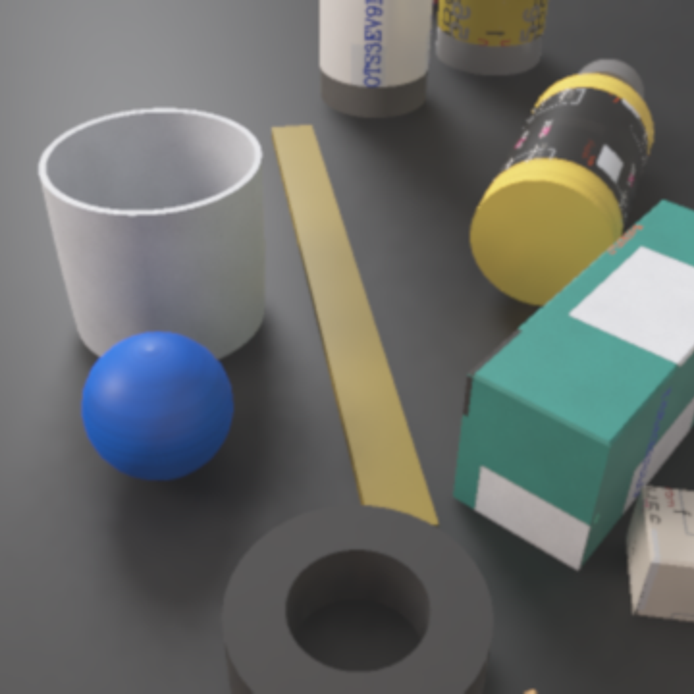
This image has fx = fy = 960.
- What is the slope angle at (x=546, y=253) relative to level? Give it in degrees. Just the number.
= 90
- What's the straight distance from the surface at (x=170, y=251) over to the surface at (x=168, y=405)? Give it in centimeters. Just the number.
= 5
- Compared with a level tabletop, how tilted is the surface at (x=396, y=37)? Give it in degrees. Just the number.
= 90
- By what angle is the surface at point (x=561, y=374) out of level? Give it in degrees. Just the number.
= 0
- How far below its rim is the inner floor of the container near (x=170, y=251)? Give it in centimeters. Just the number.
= 5
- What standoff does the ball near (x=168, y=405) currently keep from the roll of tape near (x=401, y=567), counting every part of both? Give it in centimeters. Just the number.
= 3
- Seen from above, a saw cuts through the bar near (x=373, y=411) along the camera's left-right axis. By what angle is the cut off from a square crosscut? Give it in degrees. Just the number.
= 10
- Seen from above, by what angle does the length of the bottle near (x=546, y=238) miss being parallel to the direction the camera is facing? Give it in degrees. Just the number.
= 21
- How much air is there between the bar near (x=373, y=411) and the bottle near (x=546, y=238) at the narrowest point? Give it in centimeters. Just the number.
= 4
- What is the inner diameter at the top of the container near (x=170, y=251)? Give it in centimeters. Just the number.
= 6
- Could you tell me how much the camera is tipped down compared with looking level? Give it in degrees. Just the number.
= 39
